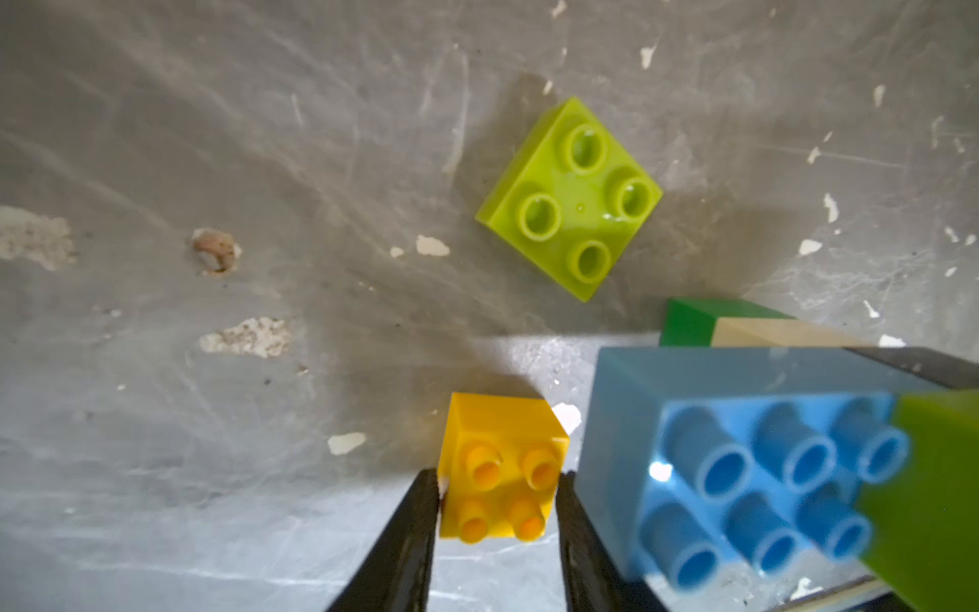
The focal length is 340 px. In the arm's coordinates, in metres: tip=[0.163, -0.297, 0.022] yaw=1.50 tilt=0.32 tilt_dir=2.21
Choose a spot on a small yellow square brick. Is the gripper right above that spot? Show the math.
Small yellow square brick: at (503, 424)
Spot straight below the gripper: (492, 492)
Gap right in the picture ≈ 0.003 m
Gap up in the picture ≈ 0.020 m
Picture right, in the arm's axes = (cos(yaw), sin(yaw)) = (cos(1.50), sin(1.50)) = (0.071, 0.997)
Picture up, in the arm's axes = (-sin(yaw), cos(yaw)) = (-0.997, 0.071)
Move = gap right × picture right + gap up × picture up = 0.003 × (0.071, 0.997) + 0.020 × (-0.997, 0.071) = (-0.020, 0.004) m
New position = tip + move = (0.163, -0.297) + (-0.020, 0.004) = (0.143, -0.293) m
Length of the move = √((-0.020)² + 0.004²) = 0.02040 m
Lined up (within 0.02 m)? 0.02040 ≥ 0.02, so no
